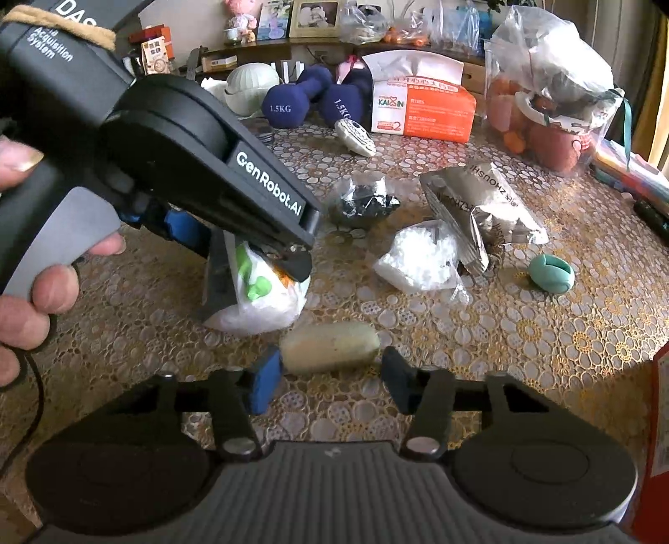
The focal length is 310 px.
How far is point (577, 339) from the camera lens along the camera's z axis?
165 mm

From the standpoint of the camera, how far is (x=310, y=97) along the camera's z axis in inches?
15.29

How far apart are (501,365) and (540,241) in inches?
4.12

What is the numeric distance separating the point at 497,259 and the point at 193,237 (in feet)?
0.695

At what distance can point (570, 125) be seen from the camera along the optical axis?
0.264 meters

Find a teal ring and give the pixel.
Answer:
(550, 274)

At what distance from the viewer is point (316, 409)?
0.148m

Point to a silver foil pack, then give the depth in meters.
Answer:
[481,205], 0.187 meters

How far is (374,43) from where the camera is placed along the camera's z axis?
1159 mm

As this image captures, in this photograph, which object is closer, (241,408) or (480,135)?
(241,408)

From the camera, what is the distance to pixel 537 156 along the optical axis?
0.321 m

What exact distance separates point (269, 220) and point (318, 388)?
0.322 ft

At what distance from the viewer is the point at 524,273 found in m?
0.205

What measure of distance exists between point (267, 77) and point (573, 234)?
0.433m

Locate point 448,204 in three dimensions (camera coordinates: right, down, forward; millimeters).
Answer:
(82, -53, 203)

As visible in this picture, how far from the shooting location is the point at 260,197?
0.277 feet

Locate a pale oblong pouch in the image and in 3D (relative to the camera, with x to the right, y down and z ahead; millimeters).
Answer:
[330,347], at (0, 34, 155)

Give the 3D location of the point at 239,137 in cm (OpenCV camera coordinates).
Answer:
(-2.4, -3.8, 7.5)

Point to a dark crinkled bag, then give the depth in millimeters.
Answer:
(364,201), 204 millimeters

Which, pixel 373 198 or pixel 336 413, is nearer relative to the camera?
pixel 336 413

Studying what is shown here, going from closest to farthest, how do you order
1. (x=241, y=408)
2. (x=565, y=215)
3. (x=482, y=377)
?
1. (x=241, y=408)
2. (x=482, y=377)
3. (x=565, y=215)
